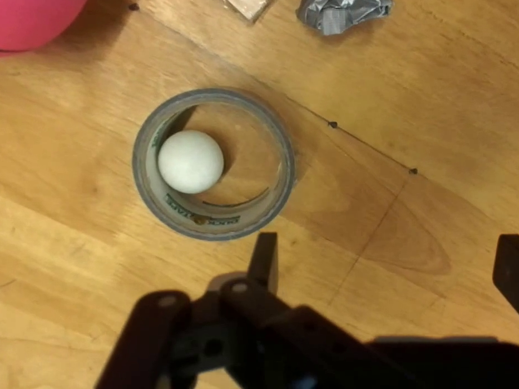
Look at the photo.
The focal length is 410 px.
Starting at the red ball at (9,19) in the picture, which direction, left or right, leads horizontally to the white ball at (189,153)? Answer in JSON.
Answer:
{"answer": "right"}
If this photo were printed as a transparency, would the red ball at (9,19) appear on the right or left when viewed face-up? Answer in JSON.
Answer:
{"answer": "left"}
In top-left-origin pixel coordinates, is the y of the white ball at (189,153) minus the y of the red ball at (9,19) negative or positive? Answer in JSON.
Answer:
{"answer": "positive"}
